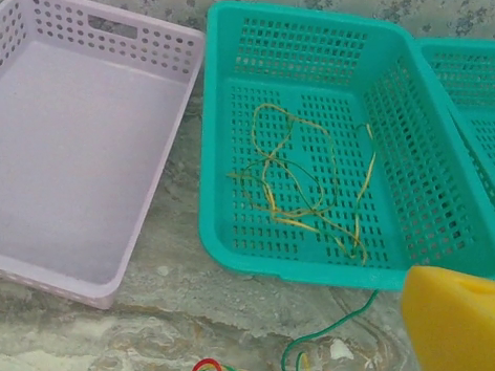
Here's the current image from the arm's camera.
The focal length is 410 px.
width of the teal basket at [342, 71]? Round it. ~26 centimetres.
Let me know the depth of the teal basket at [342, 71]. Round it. ~57 centimetres.
